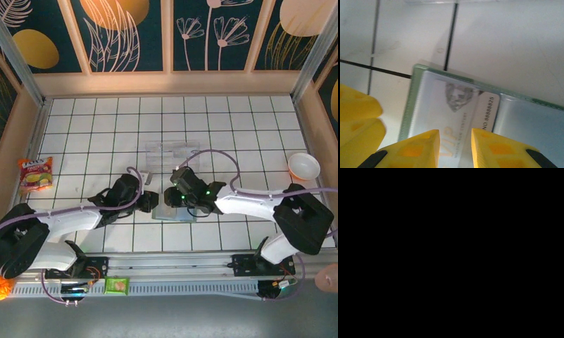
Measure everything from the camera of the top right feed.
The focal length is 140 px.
Using the gripper's own axes, the move from the fingertips to the pale credit card at (x=459, y=101) is 0.1 inches right, 0.4 inches up and 1.0 inches forward.
